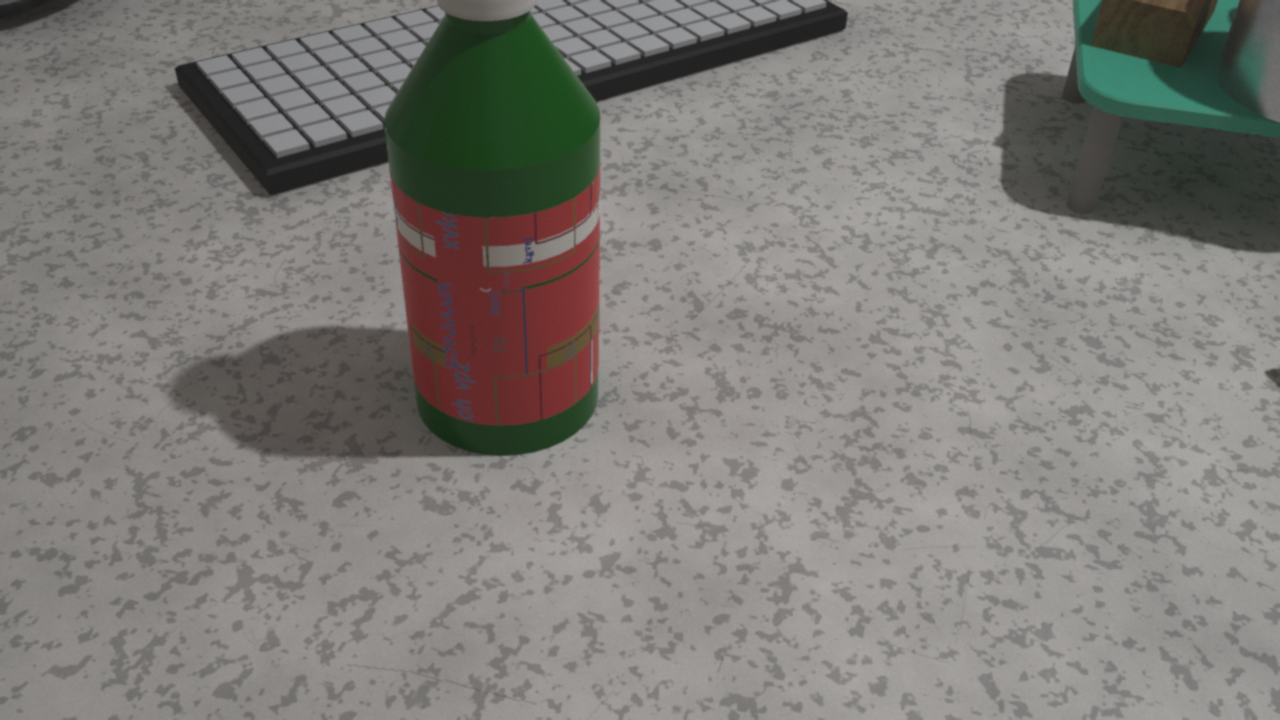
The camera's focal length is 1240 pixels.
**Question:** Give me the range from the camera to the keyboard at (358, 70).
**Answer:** Roughly 64.6 cm

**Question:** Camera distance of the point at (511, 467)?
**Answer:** Roughly 44.3 cm

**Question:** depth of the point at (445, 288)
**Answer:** Roughly 40.5 cm

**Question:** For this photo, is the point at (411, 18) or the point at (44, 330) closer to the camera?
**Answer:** The point at (44, 330)

